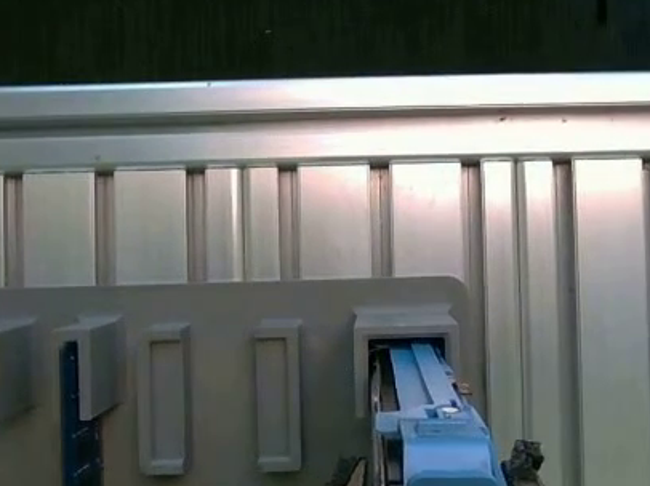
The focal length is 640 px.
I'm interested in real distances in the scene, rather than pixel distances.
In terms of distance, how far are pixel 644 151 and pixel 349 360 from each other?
15.5 cm

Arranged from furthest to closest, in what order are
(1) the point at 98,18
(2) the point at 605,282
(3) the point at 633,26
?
(1) the point at 98,18 > (3) the point at 633,26 > (2) the point at 605,282

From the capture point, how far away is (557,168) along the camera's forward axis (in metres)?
0.265

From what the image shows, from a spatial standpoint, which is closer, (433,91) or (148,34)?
(433,91)

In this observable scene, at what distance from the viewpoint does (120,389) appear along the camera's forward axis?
26.7 cm

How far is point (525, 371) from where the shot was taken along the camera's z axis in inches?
10.46

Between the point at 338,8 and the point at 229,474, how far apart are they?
954 mm

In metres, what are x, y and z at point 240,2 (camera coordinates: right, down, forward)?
(-0.144, -0.415, 1.093)

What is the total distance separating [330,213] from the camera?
0.273m

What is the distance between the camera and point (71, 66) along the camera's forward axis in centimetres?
112.5

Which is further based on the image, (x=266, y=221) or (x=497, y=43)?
(x=497, y=43)

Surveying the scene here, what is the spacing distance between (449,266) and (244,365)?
95 mm

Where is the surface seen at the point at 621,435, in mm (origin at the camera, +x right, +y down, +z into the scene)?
(127, 83, 262)

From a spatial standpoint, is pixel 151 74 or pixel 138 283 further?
pixel 151 74

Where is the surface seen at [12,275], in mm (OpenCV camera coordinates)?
(-133, 14, 286)

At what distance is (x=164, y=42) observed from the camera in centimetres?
110.7

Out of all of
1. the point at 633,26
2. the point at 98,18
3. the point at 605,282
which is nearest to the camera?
the point at 605,282

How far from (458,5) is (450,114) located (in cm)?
88.6

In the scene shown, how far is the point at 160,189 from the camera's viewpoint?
27.9 cm

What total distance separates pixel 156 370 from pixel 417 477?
6.79 inches

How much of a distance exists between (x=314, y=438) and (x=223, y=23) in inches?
38.03

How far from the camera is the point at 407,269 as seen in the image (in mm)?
269

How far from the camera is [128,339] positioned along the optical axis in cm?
26.9
